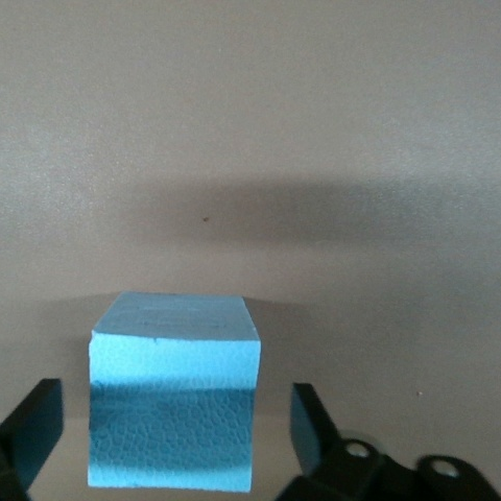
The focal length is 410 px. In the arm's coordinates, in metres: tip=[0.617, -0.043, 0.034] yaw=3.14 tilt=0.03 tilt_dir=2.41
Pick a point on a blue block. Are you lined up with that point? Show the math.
Blue block: pixel (175, 402)
Where the gripper would land: (177, 407)
Error right in the picture: about 0.001 m
Error up in the picture: about 0.014 m
Picture right, in the arm's axes = (cos(yaw), sin(yaw)) = (cos(3.14), sin(3.14)) = (-1.000, 0.002)
Picture up, in the arm's axes = (-sin(yaw), cos(yaw)) = (-0.002, -1.000)
Move = error right * picture right + error up * picture up = 0.001 * (-1.000, 0.002) + 0.014 * (-0.002, -1.000) = (-0.001, -0.014) m
New position = tip + move = (0.617, -0.043) + (-0.001, -0.014) = (0.616, -0.057) m
Distance to move = sqrt((-0.001)^2 + (-0.014)^2) = 0.014 m
Lined up (within 0.02 m)? 0.014 < 0.02, so yes
